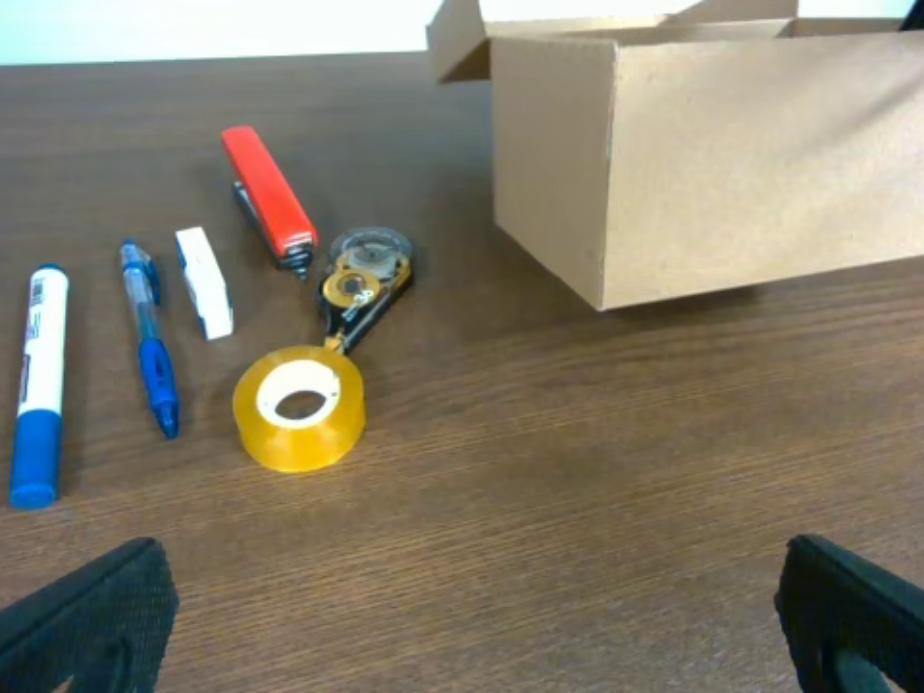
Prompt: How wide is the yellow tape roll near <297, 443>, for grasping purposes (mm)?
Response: Roughly 51 mm.

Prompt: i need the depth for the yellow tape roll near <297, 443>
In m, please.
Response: It's 0.250 m away.

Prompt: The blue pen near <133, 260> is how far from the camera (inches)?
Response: I'd estimate 12.8 in.

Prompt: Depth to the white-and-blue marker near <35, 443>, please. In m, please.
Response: I'd estimate 0.241 m.

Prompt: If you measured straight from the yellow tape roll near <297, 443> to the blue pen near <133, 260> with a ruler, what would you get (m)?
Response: About 0.156 m.

